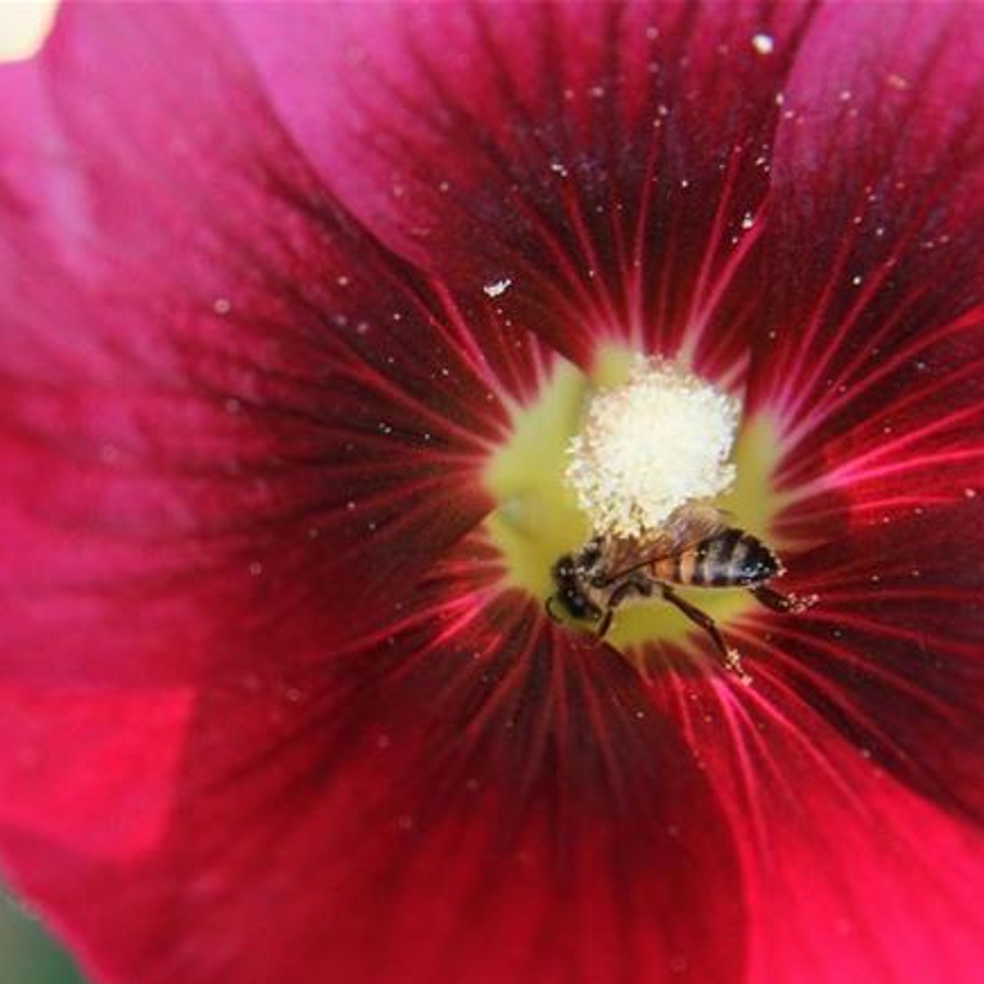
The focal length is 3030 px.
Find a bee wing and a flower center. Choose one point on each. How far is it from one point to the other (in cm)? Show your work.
Bee wing: pixel (670, 537), depth ≈ 16.8 cm
Flower center: pixel (625, 476), depth ≈ 16.9 cm
Offset across the image ≈ 0.4 cm
Depth offset = 16.9 − 16.8 = 0.1 cm
Distance = √(offset across the image² + depth offset²) = √(0.4² + 0.1²) = 0.4 cm
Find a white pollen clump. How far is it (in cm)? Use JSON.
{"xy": [652, 449], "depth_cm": 16.8}
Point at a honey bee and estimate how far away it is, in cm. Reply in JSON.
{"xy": [666, 571], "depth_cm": 16.7}
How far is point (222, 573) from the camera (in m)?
0.15
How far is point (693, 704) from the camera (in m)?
0.17
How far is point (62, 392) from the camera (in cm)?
14.5
